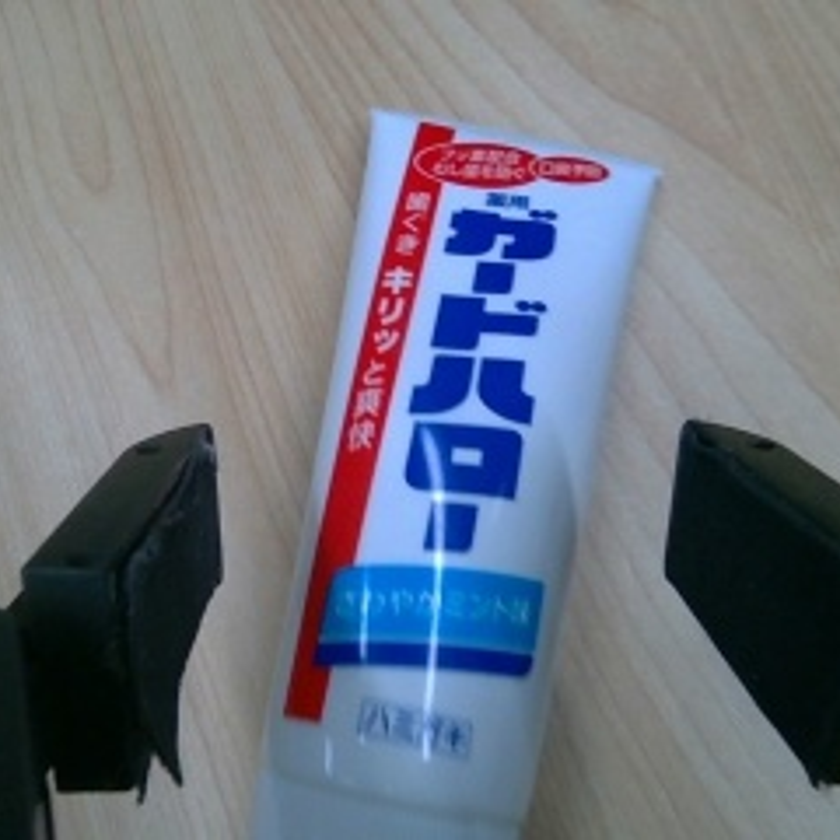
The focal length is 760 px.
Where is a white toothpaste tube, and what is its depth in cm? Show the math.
Pixel: (502, 215)
Endpoints: (315, 473), (584, 521)
Size in pixels = sqrt((584 - 315)**2 + (521 - 473)**2) = 273 px
Actual size ~ 4.7 cm
Distance = focal length * actual size / size in pixels = 760 * 4.7 / 273 = 13.1 cm
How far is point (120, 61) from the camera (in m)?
0.176
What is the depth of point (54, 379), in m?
0.154
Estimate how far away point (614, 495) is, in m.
0.146
